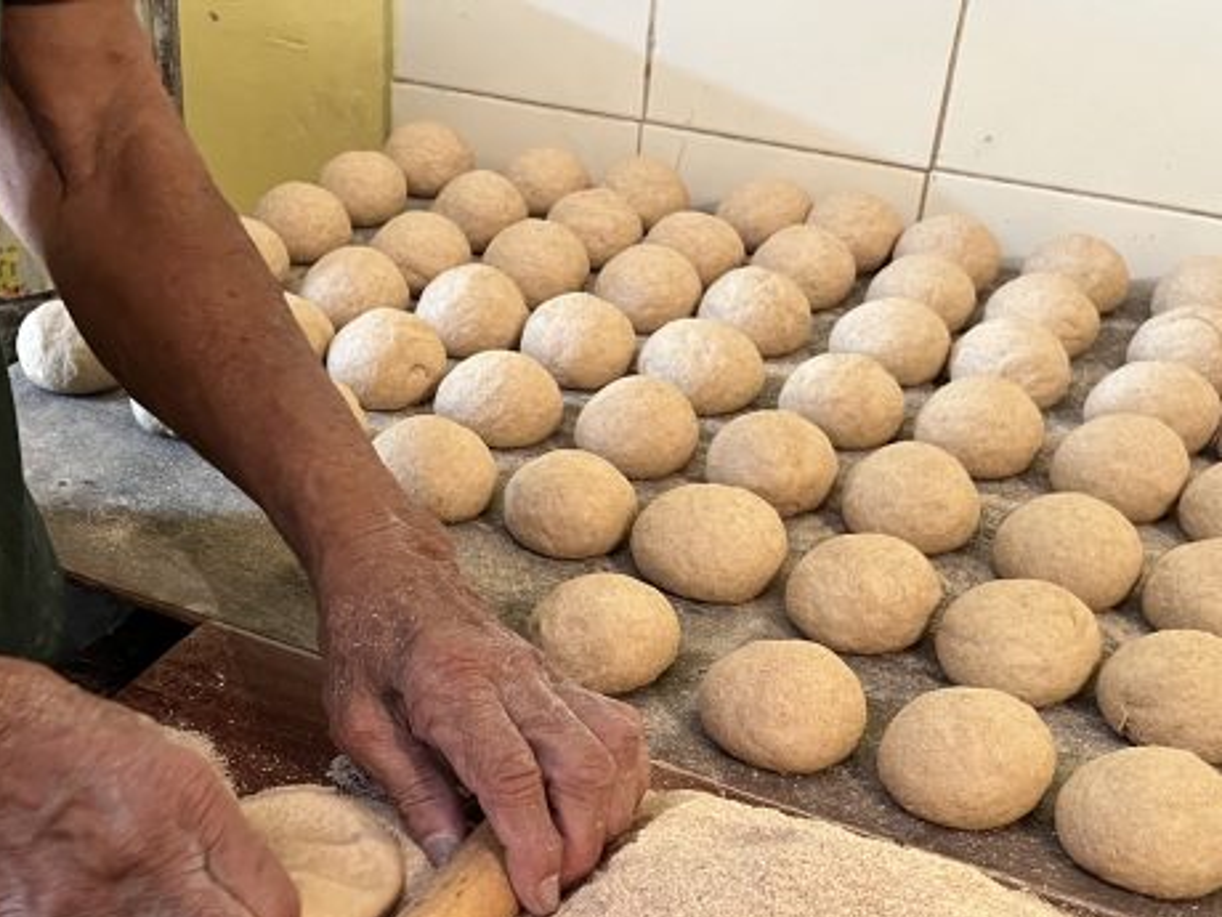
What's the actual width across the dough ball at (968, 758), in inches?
approx. 2.7 in
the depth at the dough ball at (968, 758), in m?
approx. 0.923 m
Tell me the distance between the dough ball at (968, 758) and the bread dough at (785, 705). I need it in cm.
approx. 7.4 cm
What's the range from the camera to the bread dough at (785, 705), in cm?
approx. 94.6 cm
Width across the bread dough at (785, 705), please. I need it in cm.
approx. 6.7 cm
